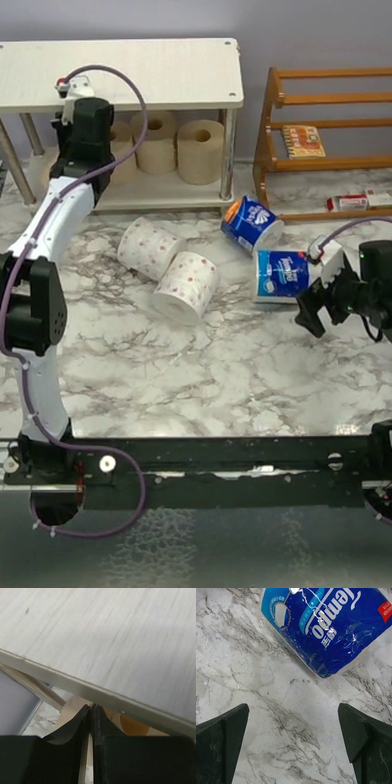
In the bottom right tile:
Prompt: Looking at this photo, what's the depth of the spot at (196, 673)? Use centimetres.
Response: 24.8 centimetres

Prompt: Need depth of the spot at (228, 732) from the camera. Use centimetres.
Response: 10.7 centimetres

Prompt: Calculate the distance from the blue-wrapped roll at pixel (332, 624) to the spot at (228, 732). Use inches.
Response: 4.7 inches

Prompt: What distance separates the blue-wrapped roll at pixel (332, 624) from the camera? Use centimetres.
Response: 14.1 centimetres

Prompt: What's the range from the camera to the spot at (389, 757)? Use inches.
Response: 2.6 inches

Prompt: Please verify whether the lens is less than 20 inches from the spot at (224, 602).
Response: yes

